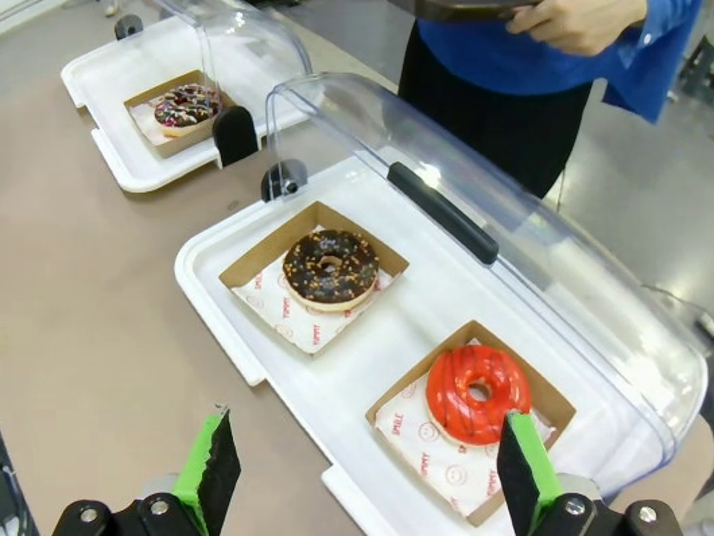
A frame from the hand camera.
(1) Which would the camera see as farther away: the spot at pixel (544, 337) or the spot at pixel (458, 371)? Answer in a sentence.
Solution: Depth comparison of the spot at pixel (544, 337) and the spot at pixel (458, 371): the farther is the spot at pixel (544, 337).
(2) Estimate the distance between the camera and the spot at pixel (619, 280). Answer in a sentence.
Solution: From the viewpoint of this photo, the spot at pixel (619, 280) is 0.303 m away.
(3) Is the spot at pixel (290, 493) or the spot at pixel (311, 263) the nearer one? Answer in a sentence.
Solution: Of the spot at pixel (311, 263) and the spot at pixel (290, 493), the one nearer the lens is the spot at pixel (290, 493).
